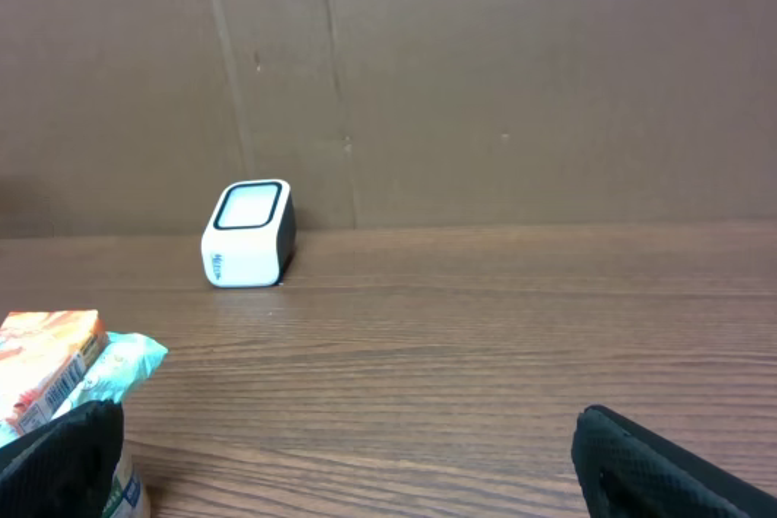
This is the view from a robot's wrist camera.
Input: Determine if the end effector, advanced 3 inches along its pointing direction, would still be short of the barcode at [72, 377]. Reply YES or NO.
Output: YES.
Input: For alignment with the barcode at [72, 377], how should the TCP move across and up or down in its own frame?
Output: Left by 5.5 inches / down by 3.3 inches.
